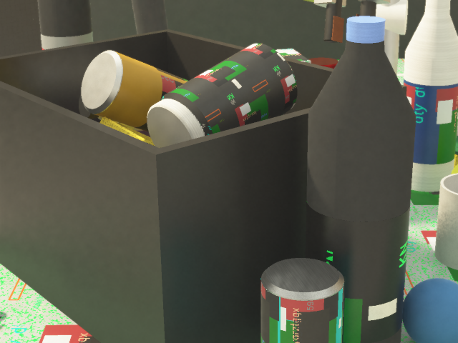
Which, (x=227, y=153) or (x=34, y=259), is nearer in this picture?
(x=227, y=153)

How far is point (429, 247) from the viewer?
3.186 ft

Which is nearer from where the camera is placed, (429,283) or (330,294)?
(330,294)

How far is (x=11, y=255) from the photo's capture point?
0.915 meters

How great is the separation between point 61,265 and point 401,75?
1.102 metres

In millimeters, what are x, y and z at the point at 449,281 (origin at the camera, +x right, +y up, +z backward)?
(202, -101, -756)

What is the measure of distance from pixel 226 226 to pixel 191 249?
1.53 inches

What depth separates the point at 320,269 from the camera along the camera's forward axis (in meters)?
0.663

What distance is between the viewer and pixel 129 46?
3.459ft

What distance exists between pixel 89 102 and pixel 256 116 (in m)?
0.170

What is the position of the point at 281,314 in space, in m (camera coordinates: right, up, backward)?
(0.041, -0.110, -0.636)

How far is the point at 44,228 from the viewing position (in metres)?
0.828

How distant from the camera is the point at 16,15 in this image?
341.3 centimetres

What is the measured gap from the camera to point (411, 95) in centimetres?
110.1

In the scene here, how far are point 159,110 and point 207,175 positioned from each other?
4.65 inches

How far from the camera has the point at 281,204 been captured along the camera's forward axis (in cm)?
73.9

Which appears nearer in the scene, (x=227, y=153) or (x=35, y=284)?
(x=227, y=153)
